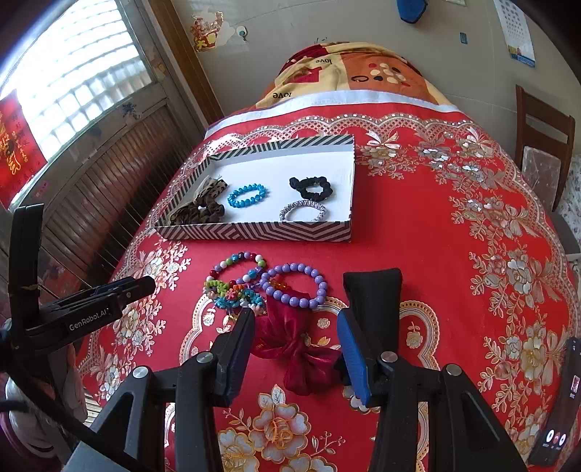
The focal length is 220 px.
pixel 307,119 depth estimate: 44.4 centimetres.
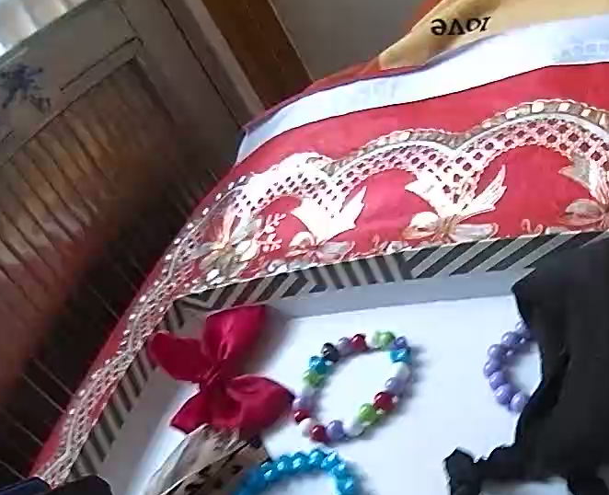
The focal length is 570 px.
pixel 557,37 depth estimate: 38.8 centimetres.
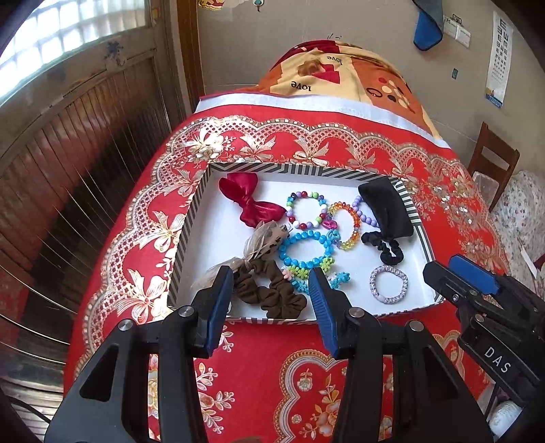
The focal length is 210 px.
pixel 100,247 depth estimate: 37.1 centimetres.
